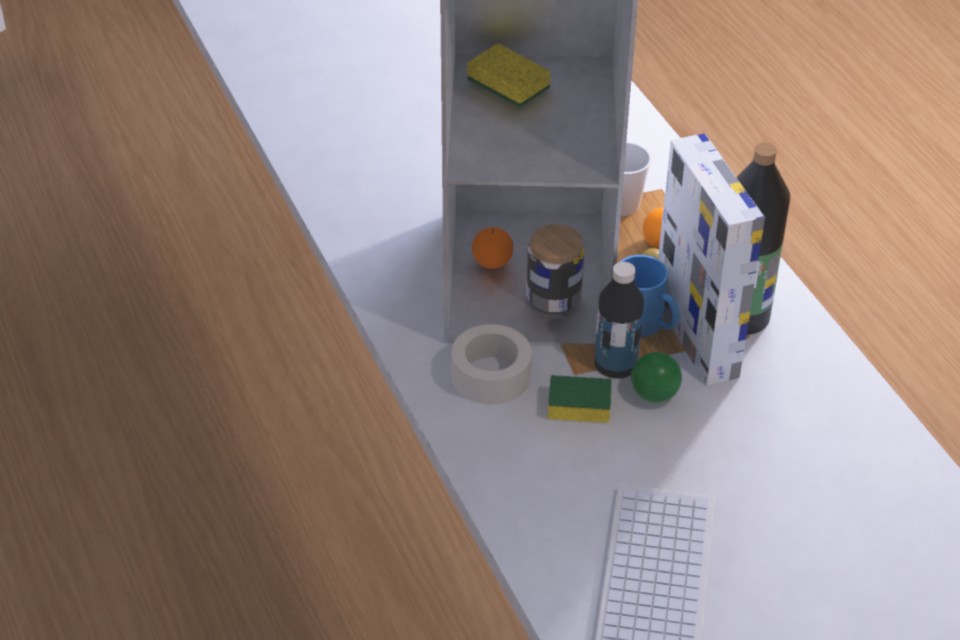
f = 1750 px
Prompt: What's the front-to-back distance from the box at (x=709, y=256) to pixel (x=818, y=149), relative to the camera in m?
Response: 1.49m.

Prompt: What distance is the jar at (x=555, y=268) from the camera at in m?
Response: 2.52m.

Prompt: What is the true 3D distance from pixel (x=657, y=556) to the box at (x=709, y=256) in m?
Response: 0.42m.

